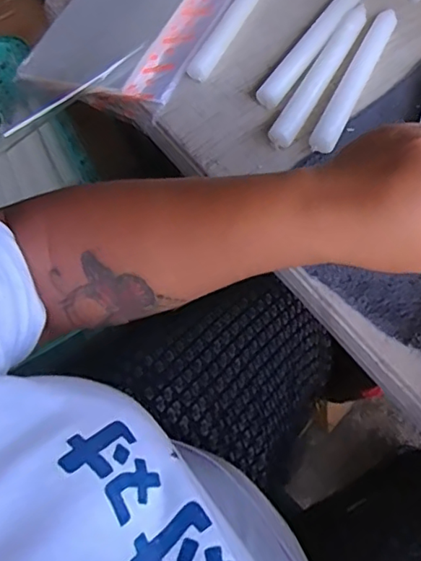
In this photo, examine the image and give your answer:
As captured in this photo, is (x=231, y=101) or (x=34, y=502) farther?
(x=231, y=101)

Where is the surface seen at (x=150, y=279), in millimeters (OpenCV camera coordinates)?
(-33, -4, 326)

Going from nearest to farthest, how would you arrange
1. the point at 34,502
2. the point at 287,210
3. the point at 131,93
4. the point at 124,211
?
the point at 34,502 → the point at 287,210 → the point at 124,211 → the point at 131,93

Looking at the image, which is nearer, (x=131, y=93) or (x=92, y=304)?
(x=92, y=304)

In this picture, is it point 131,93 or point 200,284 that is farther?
point 131,93

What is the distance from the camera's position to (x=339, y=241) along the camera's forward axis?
0.285 meters

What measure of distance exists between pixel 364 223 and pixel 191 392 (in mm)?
302

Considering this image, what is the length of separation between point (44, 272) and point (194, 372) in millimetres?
243

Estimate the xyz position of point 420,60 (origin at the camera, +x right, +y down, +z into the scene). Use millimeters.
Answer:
(204, -213, 472)

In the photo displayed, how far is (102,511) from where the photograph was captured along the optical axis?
259 mm

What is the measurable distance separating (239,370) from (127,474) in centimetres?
29.1

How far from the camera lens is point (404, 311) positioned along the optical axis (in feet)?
1.238

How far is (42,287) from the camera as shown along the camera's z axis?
336 mm

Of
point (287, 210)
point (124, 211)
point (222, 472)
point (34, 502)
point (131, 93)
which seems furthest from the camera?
point (131, 93)

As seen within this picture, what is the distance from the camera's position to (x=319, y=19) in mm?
502

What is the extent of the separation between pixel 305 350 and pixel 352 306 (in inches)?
9.16

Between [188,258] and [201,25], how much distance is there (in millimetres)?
335

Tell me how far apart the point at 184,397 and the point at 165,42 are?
1.124 ft

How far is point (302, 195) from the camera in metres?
0.287

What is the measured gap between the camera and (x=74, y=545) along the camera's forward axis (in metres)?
0.241

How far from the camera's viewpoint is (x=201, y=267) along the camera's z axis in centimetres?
31.9

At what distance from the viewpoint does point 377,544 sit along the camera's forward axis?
1.573 ft

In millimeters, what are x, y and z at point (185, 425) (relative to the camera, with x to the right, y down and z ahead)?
(-17, 115, 514)
